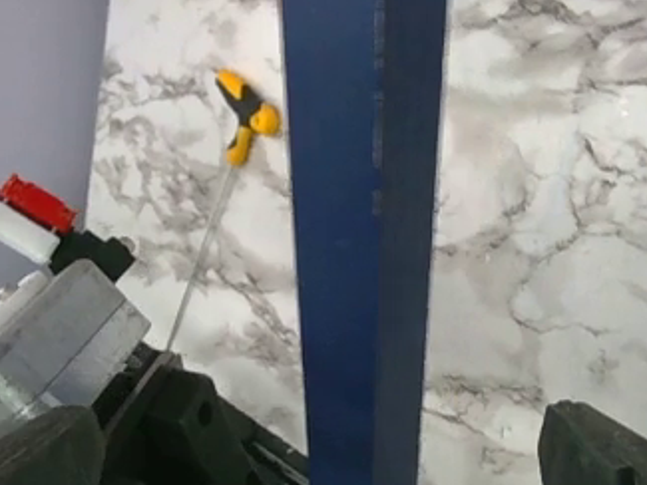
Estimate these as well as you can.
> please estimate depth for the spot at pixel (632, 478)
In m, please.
Maybe 0.096 metres.
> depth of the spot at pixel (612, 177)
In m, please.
Somewhere near 0.372 metres.
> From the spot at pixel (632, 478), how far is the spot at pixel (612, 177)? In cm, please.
Roughly 29.9 centimetres in a straight line.
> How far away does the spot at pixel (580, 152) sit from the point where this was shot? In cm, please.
Depth: 38.6 centimetres.
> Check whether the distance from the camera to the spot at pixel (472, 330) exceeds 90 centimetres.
no
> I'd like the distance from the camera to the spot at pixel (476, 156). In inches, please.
Roughly 17.1 inches from the viewpoint.
